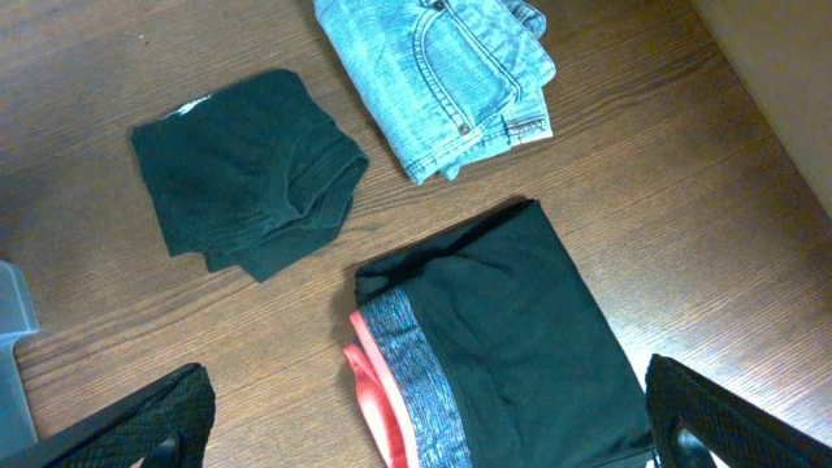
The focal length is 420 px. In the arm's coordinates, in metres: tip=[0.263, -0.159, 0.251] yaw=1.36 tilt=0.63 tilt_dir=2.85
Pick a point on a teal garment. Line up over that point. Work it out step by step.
Teal garment: pixel (252, 164)
Going straight down, the gripper lands at: (397, 338)
Error right in the picture ~ -0.118 m
Error up in the picture ~ 0.134 m
Picture right, in the arm's axes = (cos(yaw), sin(yaw)) = (cos(1.36), sin(1.36)) = (0.209, 0.978)
Picture up, in the arm's axes = (-sin(yaw), cos(yaw)) = (-0.978, 0.209)
Move = error right * picture right + error up * picture up = -0.118 * (0.209, 0.978) + 0.134 * (-0.978, 0.209) = (-0.156, -0.087) m
Goal = tip + move = (0.263, -0.159) + (-0.156, -0.087) = (0.107, -0.246) m
Distance to move = sqrt((-0.156)**2 + (-0.087)**2) = 0.179 m
Lined up already (within 0.02 m)? 0.179 >= 0.02, so no
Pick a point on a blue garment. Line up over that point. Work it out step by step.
Blue garment: pixel (449, 65)
Going straight down, the gripper lands at: (397, 338)
Error right in the picture ~ 0.040 m
Error up in the picture ~ 0.220 m
Picture right, in the arm's axes = (cos(yaw), sin(yaw)) = (cos(1.36), sin(1.36)) = (0.209, 0.978)
Picture up, in the arm's axes = (-sin(yaw), cos(yaw)) = (-0.978, 0.209)
Move = error right * picture right + error up * picture up = 0.040 * (0.209, 0.978) + 0.220 * (-0.978, 0.209) = (-0.207, 0.085) m
Goal = tip + move = (0.263, -0.159) + (-0.207, 0.085) = (0.056, -0.074) m
Distance to move = sqrt((-0.207)**2 + 0.085**2) = 0.224 m
Lined up already (within 0.02 m)? 0.224 >= 0.02, so no
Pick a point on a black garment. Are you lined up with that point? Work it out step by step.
Black garment: pixel (533, 359)
Going straight down, the gripper lands at: (397, 338)
Error right in the picture ~ 0.107 m
Error up in the picture ~ -0.018 m
Picture right, in the arm's axes = (cos(yaw), sin(yaw)) = (cos(1.36), sin(1.36)) = (0.209, 0.978)
Picture up, in the arm's axes = (-sin(yaw), cos(yaw)) = (-0.978, 0.209)
Move = error right * picture right + error up * picture up = 0.107 * (0.209, 0.978) + (-0.018) * (-0.978, 0.209) = (0.040, 0.101) m
Goal = tip + move = (0.263, -0.159) + (0.040, 0.101) = (0.303, -0.058) m
Distance to move = sqrt(0.040**2 + 0.101**2) = 0.109 m
Lined up (within 0.02 m)? 0.109 >= 0.02, so no
